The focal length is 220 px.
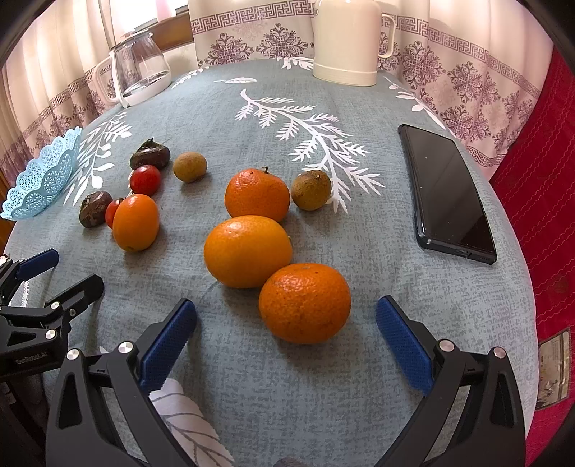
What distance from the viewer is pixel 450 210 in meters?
0.134

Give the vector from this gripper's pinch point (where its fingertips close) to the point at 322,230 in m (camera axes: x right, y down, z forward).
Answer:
(0.022, -0.040, 0.008)

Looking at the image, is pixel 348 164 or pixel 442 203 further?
pixel 348 164

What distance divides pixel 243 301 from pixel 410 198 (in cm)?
14.1

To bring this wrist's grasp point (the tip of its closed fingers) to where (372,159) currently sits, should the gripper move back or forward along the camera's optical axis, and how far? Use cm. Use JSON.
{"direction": "forward", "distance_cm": 4.9}

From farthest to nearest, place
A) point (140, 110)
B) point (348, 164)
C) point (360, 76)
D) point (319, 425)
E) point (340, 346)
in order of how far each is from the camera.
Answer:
point (140, 110) → point (360, 76) → point (348, 164) → point (340, 346) → point (319, 425)

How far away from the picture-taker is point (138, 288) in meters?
0.115

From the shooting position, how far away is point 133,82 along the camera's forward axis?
13.97 inches

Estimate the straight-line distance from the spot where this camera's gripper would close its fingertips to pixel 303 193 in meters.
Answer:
0.064

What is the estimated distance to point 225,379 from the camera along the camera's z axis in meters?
0.087

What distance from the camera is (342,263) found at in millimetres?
123

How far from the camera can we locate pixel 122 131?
0.273 m

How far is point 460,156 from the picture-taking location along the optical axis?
0.175 m

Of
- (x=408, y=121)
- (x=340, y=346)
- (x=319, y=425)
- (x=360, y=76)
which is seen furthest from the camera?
(x=360, y=76)

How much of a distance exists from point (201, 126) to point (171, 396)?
268mm

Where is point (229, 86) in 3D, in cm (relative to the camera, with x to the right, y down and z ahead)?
(-9.8, -26.3, 31.1)

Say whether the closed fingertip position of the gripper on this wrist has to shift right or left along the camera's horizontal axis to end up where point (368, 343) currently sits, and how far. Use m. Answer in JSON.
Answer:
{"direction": "right", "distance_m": 0.040}

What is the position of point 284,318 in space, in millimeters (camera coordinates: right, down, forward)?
(0, 32, 82)

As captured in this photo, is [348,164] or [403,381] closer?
[403,381]

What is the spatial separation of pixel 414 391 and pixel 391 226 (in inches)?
4.05

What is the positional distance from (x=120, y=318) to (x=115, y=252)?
5.6 cm

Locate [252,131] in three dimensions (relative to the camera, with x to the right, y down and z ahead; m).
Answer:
(-0.035, -0.110, 0.210)

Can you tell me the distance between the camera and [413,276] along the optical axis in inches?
4.49

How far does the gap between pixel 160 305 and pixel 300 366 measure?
8.4 cm

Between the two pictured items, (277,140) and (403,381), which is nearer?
(403,381)

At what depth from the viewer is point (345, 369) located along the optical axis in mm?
88

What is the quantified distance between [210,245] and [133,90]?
0.558 meters
